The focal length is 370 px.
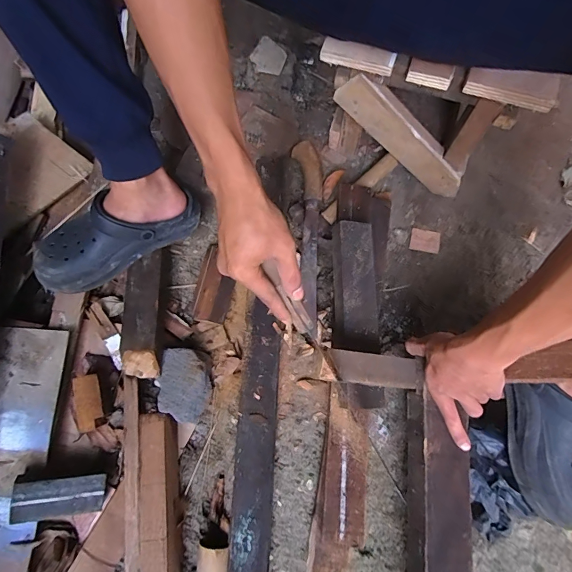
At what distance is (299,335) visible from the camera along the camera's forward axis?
64.8cm

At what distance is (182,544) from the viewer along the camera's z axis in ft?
1.884

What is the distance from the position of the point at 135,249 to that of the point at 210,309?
155 millimetres

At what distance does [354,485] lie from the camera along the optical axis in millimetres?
520

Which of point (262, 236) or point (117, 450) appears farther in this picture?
point (117, 450)

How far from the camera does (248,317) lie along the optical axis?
0.614 metres

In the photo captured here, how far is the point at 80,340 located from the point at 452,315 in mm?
664

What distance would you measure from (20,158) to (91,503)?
0.578 meters

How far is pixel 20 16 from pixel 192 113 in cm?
24.9

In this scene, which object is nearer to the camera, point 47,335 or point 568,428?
point 568,428

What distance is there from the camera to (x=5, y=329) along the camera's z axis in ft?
1.905

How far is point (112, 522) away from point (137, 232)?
45.3 centimetres

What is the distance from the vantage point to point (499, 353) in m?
0.329

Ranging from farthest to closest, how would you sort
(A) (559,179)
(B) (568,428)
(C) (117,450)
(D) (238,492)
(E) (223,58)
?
(A) (559,179)
(C) (117,450)
(D) (238,492)
(B) (568,428)
(E) (223,58)

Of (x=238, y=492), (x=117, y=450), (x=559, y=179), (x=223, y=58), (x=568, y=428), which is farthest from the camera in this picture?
(x=559, y=179)

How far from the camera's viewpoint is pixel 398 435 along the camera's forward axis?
60.4cm

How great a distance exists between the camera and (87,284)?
0.586 meters

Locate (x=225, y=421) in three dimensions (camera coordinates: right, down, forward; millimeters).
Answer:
(-101, 229, 619)

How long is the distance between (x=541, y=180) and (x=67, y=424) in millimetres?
986

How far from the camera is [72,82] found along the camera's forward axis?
448 millimetres

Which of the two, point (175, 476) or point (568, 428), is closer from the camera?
point (568, 428)

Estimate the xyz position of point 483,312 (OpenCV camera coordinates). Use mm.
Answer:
(368, 49, 684)

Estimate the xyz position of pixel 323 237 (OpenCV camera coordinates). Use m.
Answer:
(0.069, -0.089, 0.676)
